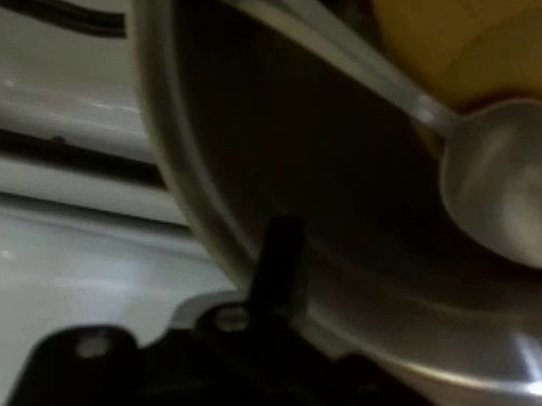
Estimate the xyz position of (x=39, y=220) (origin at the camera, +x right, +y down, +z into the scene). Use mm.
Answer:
(-72, 5, 258)

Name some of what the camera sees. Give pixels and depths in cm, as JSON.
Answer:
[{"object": "metal spoon", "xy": [537, 189], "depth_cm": 18.3}, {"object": "bowl", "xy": [340, 242], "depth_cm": 18.2}]

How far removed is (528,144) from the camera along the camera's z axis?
6.99 inches

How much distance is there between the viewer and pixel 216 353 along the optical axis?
110 mm

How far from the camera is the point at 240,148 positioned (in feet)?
0.55

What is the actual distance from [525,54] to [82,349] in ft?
0.36

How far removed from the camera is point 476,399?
6.73 inches

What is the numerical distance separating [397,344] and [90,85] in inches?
5.28

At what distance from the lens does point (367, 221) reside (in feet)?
0.61

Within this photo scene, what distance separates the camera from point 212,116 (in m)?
0.16

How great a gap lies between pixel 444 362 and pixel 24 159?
0.15 meters

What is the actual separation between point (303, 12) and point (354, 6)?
0.02 m

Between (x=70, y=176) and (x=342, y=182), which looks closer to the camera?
(x=342, y=182)

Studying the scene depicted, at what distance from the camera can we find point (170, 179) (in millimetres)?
159

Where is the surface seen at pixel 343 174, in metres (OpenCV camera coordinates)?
(0.018, -0.007, 0.185)

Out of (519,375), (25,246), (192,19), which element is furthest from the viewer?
(25,246)

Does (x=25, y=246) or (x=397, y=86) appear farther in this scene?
(x=25, y=246)

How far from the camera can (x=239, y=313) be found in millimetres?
118
